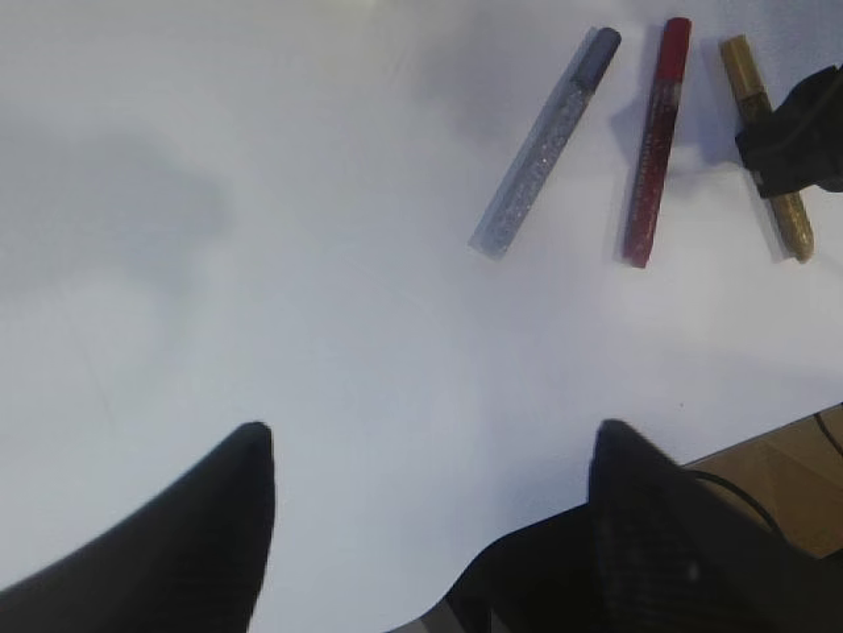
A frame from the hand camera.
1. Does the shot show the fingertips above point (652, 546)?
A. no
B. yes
B
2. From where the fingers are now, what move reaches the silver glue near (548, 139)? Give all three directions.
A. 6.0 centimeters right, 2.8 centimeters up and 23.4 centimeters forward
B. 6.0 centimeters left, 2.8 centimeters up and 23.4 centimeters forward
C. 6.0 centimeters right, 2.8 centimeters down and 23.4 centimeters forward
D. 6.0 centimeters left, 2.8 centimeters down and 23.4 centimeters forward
A
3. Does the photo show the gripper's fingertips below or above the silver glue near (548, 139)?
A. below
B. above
A
